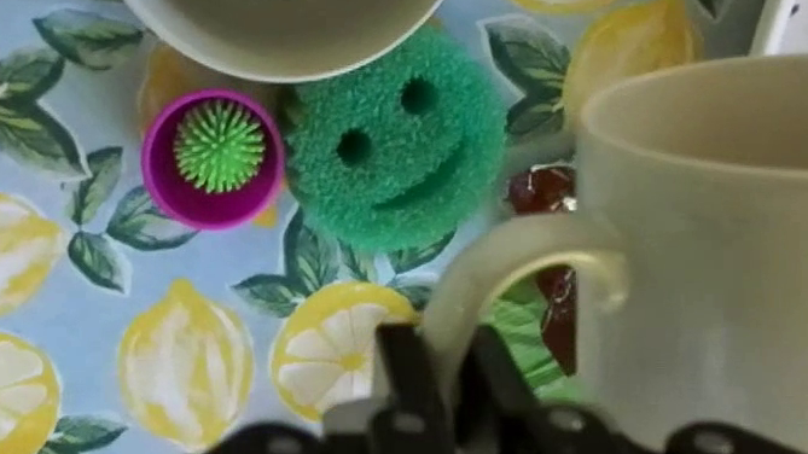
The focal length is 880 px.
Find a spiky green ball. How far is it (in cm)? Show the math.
Location: (216, 147)
Opposite edges: (219, 100), (219, 192)
Size in pixels = 192 − 100 = 92 px
Real size ≈ 3.8 cm
Distance from the camera = focal length × real size ÷ size in pixels = 880 × 3.8 ÷ 92 = 36.3 cm
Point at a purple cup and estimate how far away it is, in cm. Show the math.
Location: (207, 210)
Opposite edges: (141, 159), (282, 159)
Size in pixels = 282 − 141 = 141 px
Real size ≈ 5.9 cm
Distance from the camera = focal length × real size ÷ size in pixels = 880 × 5.9 ÷ 141 = 36.8 cm
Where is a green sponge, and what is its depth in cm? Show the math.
Location: (394, 126)
Opposite edges: (295, 196), (500, 101)
Size in pixels = √((500 − 295)² + (196 − 101)²) = 226 px
Real size ≈ 9.7 cm
Distance from the camera = focal length × real size ÷ size in pixels = 880 × 9.7 ÷ 226 = 37.8 cm
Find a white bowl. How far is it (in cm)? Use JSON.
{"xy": [282, 11], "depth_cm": 36.4}
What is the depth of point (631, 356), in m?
0.16
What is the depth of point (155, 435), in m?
0.44
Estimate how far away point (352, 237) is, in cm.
38.8
